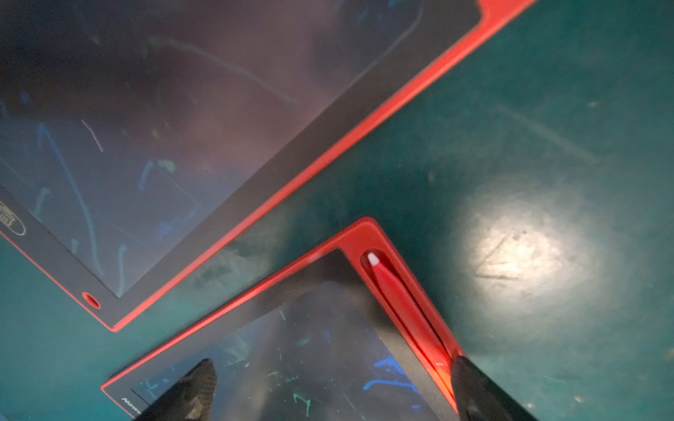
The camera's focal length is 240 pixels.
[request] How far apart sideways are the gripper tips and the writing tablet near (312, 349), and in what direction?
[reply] Approximately 0.9 cm left.
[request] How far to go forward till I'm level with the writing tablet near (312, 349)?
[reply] It's 1.2 cm.
